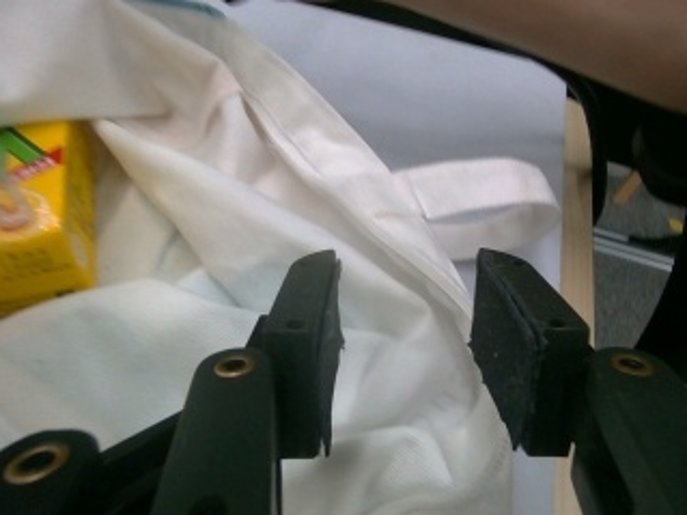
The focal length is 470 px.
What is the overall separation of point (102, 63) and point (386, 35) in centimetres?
28.2

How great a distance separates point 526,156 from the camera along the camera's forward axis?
33.7cm

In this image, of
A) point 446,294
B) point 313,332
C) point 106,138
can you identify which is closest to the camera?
point 313,332

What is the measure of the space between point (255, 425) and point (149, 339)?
5.03 inches

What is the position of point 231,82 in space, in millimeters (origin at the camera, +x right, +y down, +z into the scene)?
(-56, -88, 239)

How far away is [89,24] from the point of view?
21.1cm

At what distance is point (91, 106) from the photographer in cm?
22.8

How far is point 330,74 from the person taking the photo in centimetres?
37.1

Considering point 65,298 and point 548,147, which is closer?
point 65,298

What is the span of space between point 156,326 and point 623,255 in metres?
1.585

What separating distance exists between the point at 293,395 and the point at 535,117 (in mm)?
366

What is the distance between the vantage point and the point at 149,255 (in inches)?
8.73

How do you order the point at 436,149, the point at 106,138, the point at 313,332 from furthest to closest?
the point at 436,149 → the point at 106,138 → the point at 313,332

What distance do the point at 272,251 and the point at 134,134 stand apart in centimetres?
10.4

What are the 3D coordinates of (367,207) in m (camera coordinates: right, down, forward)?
(0.010, -0.021, 0.202)

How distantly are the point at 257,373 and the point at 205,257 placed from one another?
142 mm

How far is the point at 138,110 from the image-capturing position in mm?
244

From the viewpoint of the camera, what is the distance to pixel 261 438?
0.196ft

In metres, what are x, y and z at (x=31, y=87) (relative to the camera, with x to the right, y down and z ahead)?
(-0.137, -0.075, 0.210)

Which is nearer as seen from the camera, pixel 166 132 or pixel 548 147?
pixel 166 132

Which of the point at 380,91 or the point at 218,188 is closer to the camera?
the point at 218,188

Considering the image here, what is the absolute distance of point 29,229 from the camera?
0.178 metres

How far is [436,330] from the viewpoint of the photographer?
0.627ft
